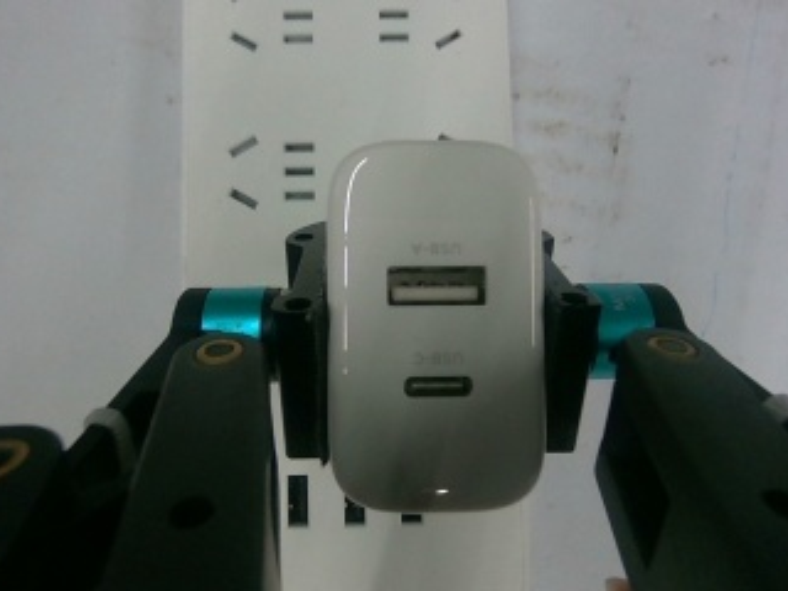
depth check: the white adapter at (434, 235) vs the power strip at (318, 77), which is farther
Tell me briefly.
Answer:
It would be the power strip.
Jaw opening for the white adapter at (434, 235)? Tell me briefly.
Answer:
Maybe 3.5 centimeters.
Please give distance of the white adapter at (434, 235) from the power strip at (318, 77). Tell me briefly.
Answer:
7.0 centimeters
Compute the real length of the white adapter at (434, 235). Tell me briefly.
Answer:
6.3 centimeters or so.
